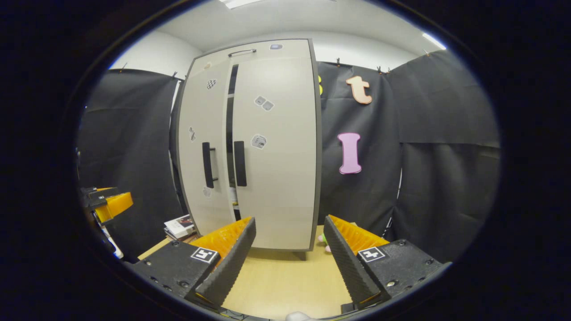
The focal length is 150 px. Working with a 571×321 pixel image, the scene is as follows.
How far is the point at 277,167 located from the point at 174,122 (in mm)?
1348

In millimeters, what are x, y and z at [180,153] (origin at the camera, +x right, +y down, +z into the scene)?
(-396, -44, 420)

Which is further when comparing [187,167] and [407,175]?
[407,175]

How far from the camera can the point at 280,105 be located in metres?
0.383

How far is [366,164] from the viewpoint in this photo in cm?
92.2

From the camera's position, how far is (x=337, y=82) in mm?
871

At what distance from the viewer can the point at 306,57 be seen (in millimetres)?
354

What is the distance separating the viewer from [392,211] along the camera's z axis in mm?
939

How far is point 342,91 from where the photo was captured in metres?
0.876

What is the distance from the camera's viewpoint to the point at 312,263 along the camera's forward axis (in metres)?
0.486

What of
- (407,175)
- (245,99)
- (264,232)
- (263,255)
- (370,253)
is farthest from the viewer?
(407,175)

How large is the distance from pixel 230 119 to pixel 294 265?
0.700 meters

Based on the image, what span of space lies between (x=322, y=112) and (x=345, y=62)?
622 millimetres

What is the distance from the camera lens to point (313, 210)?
0.442m

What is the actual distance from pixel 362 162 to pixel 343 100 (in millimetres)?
527

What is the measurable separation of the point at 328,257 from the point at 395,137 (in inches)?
41.29

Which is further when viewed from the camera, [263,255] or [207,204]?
[263,255]

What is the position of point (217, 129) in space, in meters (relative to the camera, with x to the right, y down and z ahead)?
(-0.200, -0.114, 0.365)

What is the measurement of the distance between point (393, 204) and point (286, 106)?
122.3 cm

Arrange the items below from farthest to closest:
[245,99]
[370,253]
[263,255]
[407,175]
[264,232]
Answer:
[407,175], [263,255], [264,232], [245,99], [370,253]

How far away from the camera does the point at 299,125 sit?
394 millimetres

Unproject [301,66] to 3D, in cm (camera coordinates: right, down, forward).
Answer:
(4.8, -36.3, 36.0)
